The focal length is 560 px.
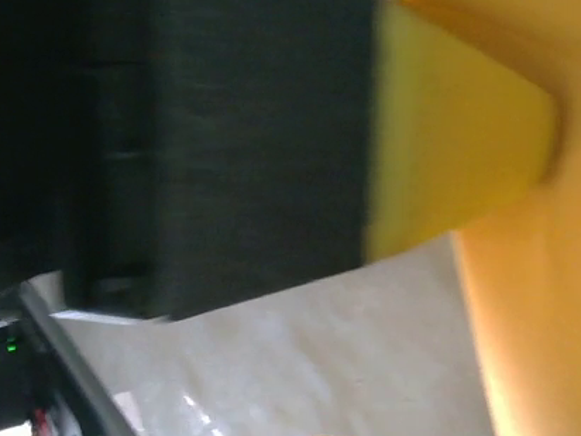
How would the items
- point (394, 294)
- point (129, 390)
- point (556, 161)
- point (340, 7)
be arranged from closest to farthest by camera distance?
1. point (340, 7)
2. point (556, 161)
3. point (394, 294)
4. point (129, 390)

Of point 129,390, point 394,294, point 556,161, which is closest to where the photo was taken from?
point 556,161

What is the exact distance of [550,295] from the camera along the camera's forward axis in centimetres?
10.1

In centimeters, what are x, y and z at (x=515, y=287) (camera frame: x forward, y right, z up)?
(10.6, 4.4, -1.4)

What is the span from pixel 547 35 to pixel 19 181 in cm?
9.0

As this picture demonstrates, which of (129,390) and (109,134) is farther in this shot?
(129,390)

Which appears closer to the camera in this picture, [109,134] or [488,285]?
[109,134]

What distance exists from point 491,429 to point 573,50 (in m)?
0.077

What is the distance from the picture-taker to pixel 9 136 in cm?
8.2

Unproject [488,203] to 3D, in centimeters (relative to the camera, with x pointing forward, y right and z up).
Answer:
(8.9, 3.2, 0.2)

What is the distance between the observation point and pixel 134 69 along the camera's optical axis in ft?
0.279

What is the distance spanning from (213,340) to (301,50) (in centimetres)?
14.6

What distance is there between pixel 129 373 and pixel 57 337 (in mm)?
104

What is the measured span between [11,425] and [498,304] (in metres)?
0.365

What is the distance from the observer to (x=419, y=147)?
0.254 ft

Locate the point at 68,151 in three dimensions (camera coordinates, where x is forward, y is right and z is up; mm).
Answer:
(90, -35, 10)

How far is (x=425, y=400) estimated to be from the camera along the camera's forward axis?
0.127 metres

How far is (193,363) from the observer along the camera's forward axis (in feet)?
0.706

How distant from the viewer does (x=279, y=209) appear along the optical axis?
8.0 cm

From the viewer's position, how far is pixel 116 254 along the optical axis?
0.094 m

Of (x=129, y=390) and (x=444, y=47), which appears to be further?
(x=129, y=390)

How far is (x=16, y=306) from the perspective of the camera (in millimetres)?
391
